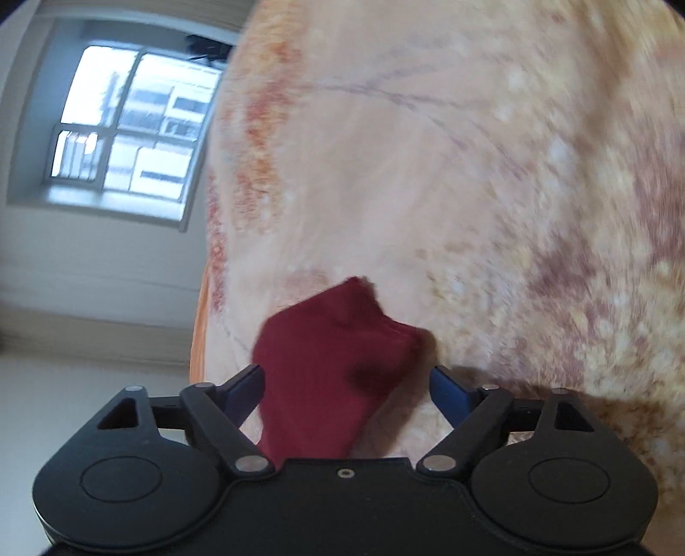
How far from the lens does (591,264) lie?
7.0cm

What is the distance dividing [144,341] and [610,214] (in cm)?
287.8

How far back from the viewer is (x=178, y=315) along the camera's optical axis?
7.740 feet

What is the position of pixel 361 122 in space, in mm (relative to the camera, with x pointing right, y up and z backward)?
(5, 83, -139)

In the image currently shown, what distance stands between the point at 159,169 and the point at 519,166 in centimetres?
306.6

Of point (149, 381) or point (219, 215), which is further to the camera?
point (149, 381)

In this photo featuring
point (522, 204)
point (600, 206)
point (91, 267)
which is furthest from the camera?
point (91, 267)

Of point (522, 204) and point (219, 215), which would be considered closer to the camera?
point (522, 204)

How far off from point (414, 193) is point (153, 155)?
3043 millimetres

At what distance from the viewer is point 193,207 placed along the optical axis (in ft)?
7.003

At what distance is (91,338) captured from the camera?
2.004 meters

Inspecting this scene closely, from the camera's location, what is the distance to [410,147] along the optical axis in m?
0.122

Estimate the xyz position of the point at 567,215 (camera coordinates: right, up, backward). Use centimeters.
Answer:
(6.3, 2.3, -7.5)

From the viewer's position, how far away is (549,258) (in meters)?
0.081

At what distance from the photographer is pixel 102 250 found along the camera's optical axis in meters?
1.881

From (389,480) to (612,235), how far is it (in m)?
0.083

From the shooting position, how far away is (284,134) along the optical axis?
0.194 m

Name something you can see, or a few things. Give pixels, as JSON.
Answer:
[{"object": "cuff", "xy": [334, 364]}, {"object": "window", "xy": [128, 124]}]
